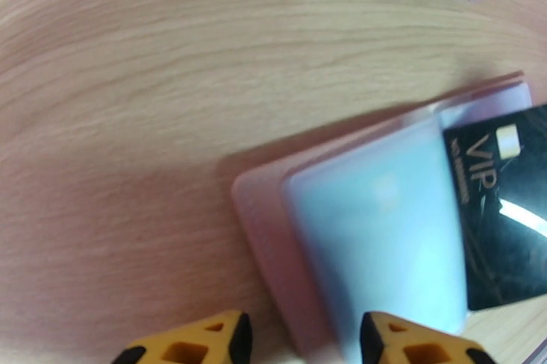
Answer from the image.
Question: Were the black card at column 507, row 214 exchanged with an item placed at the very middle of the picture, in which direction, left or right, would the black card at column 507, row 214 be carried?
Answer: left

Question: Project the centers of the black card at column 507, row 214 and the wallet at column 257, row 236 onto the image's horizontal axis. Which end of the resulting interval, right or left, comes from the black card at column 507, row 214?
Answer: right

